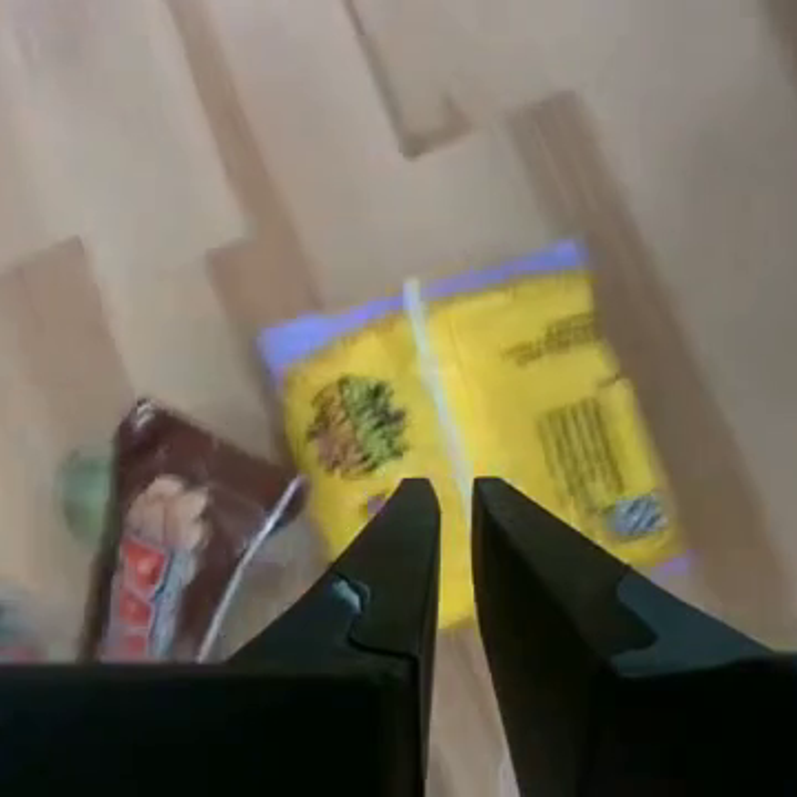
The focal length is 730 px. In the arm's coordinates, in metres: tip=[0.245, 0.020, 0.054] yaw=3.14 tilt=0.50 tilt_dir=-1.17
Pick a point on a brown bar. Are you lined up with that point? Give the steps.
Brown bar: at (171, 563)
Going straight down, the gripper lands at: (500, 499)
Offset right in the picture ~ -0.061 m
Offset up in the picture ~ -0.012 m
Picture right, in the arm's axes = (cos(yaw), sin(yaw)) = (cos(3.14), sin(3.14)) = (-1.000, 0.002)
Picture up, in the arm's axes = (-sin(yaw), cos(yaw)) = (-0.002, -1.000)
Move = offset right * picture right + offset up * picture up = -0.061 * (-1.000, 0.002) + (-0.012) * (-0.002, -1.000) = (0.061, 0.012) m
Goal = tip + move = (0.245, 0.020) + (0.061, 0.012) = (0.306, 0.032) m
Distance to move = sqrt(0.061**2 + 0.012**2) = 0.062 m
Lined up (within 0.02 m)? 0.062 >= 0.02, so no
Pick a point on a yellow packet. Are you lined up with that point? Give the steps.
Yellow packet: at (470, 421)
Going straight down, the gripper lands at: (500, 499)
Offset right in the picture ~ -0.006 m
Offset up in the picture ~ 0.017 m
Picture right, in the arm's axes = (cos(yaw), sin(yaw)) = (cos(3.14), sin(3.14)) = (-1.000, 0.002)
Picture up, in the arm's axes = (-sin(yaw), cos(yaw)) = (-0.002, -1.000)
Move = offset right * picture right + offset up * picture up = -0.006 * (-1.000, 0.002) + 0.017 * (-0.002, -1.000) = (0.006, -0.017) m
Goal = tip + move = (0.245, 0.020) + (0.006, -0.017) = (0.251, 0.003) m
Distance to move = sqrt(0.006**2 + (-0.017)**2) = 0.018 m
Lined up (within 0.02 m)? 0.018 < 0.02, so yes
